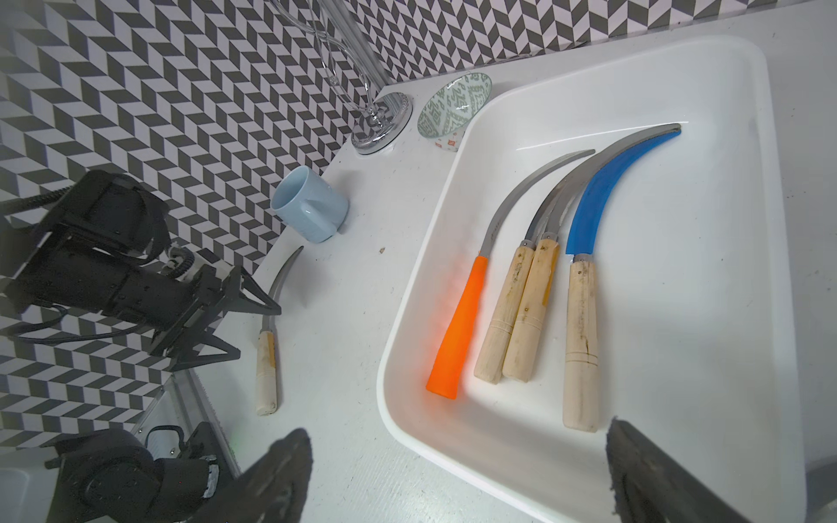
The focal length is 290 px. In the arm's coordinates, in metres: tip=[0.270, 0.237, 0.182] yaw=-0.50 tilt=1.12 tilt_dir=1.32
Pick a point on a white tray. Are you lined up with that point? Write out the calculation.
White tray: pixel (679, 317)
Going straight down, the gripper lands at: (536, 464)
Error right in the picture ≈ 0.120 m
Error up in the picture ≈ 0.086 m
Picture right, in the arm's axes = (cos(yaw), sin(yaw)) = (cos(-0.50), sin(-0.50)) = (0.878, -0.479)
Picture up, in the arm's axes = (-sin(yaw), cos(yaw)) = (0.479, 0.878)
Move = error right × picture right + error up × picture up = 0.120 × (0.878, -0.479) + 0.086 × (0.479, 0.878) = (0.147, 0.018) m
New position = tip + move = (0.270, 0.237) + (0.147, 0.018) = (0.417, 0.255) m
Distance to move = √(0.147² + 0.018²) = 0.148 m
Lined up (within 0.02 m)? 0.148 ≥ 0.02, so no
